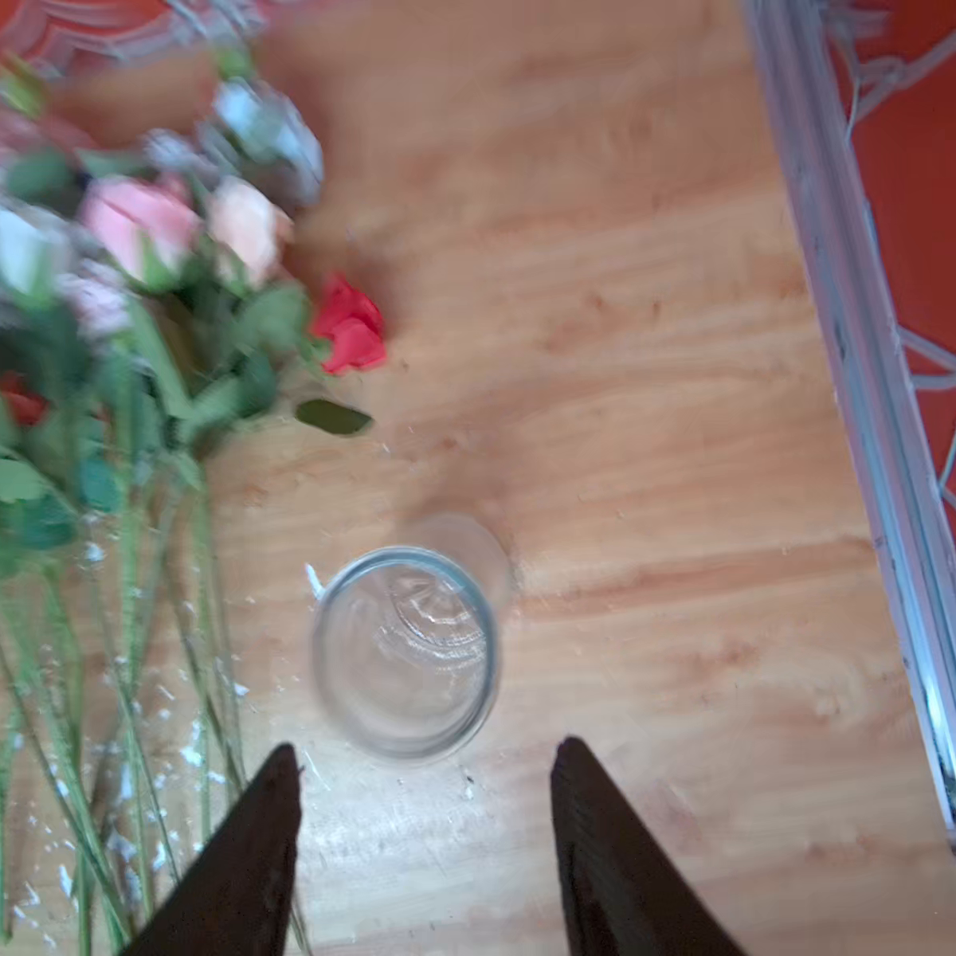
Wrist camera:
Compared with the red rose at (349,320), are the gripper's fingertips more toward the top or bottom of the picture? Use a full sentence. The gripper's fingertips are nearer the bottom of the picture than the red rose at (349,320).
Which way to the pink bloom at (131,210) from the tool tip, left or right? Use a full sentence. To line up with the pink bloom at (131,210), the gripper must shift left.
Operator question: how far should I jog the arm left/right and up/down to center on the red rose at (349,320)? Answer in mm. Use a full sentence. The end effector points straight at the red rose at (349,320) after shifting 48 mm left and 9 mm up.
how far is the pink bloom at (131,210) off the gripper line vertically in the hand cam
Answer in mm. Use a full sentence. In the gripper frame, the vertical correction needed to align with the pink bloom at (131,210) is 69 mm up.
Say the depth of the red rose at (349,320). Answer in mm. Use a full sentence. Looking through the camera, the red rose at (349,320) is about 341 mm away.
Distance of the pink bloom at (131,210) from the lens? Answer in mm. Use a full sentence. The pink bloom at (131,210) is at a depth of 312 mm.
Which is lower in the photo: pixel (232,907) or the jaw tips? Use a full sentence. Pixel (232,907) is lower in the photo.
